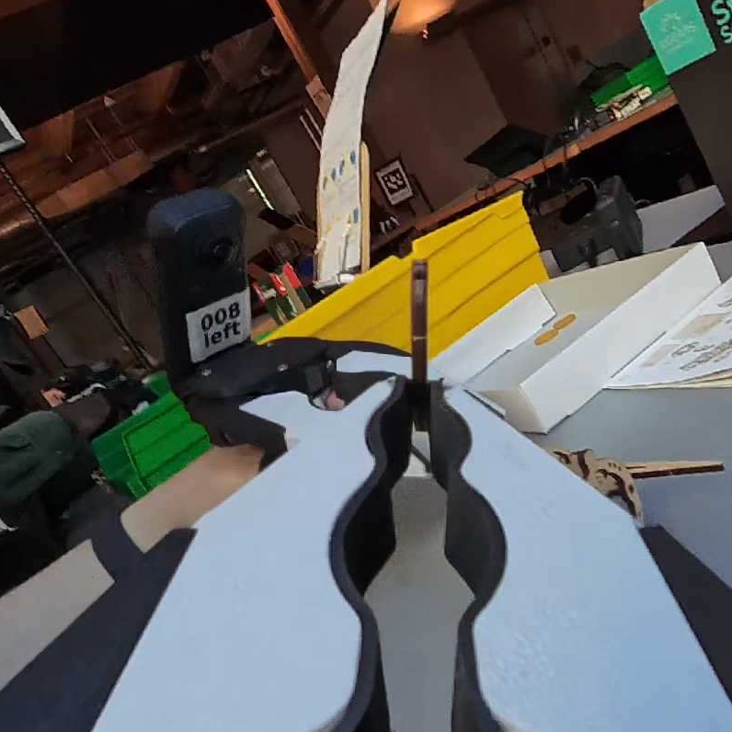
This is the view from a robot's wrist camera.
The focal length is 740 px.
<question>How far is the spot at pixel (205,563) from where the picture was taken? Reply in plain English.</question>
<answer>The spot at pixel (205,563) lies at roughly 9.0 centimeters from the camera.</answer>
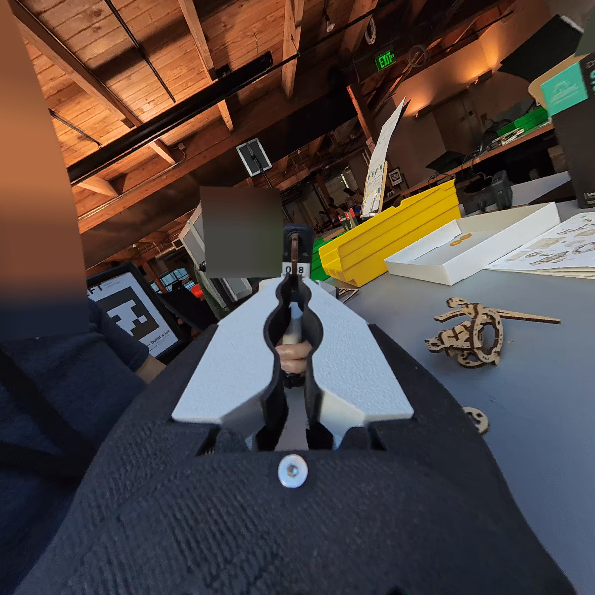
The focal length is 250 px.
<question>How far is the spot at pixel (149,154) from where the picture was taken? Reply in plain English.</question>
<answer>The spot at pixel (149,154) lies at roughly 448.8 centimeters from the camera.</answer>
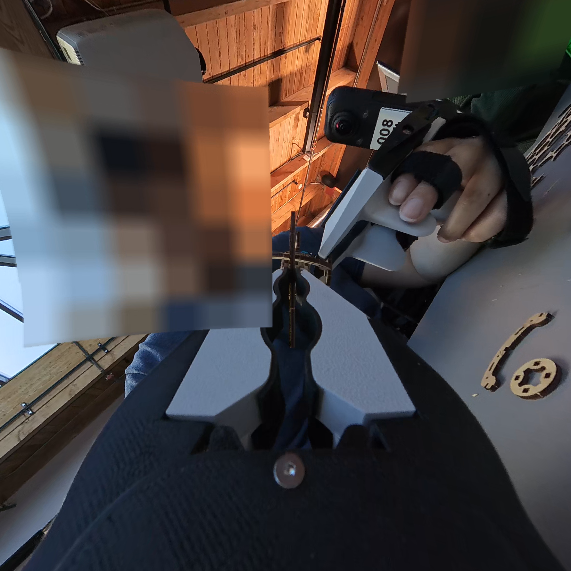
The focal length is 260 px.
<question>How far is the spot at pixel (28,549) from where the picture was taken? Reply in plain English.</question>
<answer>The spot at pixel (28,549) lies at roughly 53.3 centimeters from the camera.</answer>
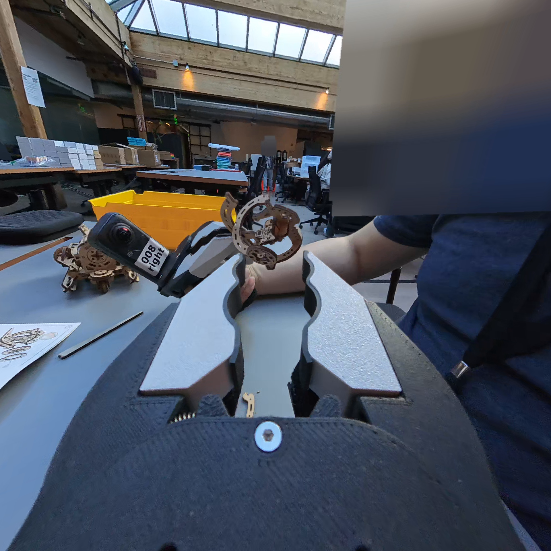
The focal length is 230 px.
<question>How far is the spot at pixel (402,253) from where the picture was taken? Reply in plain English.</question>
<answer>The spot at pixel (402,253) lies at roughly 37.4 centimeters from the camera.</answer>
